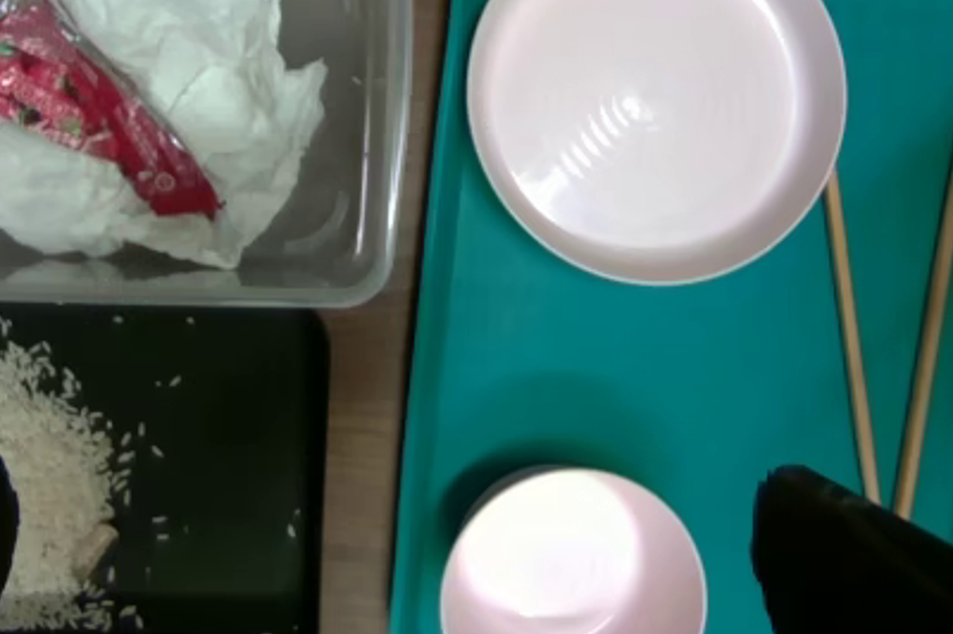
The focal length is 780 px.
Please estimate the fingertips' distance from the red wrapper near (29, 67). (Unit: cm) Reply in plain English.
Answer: Something like 31.5 cm.
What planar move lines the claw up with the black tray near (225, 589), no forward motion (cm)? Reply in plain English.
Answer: Go 8.1 cm to the left and 26.0 cm down.
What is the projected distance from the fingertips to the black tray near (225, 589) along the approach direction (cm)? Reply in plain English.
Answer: 19.2 cm more.
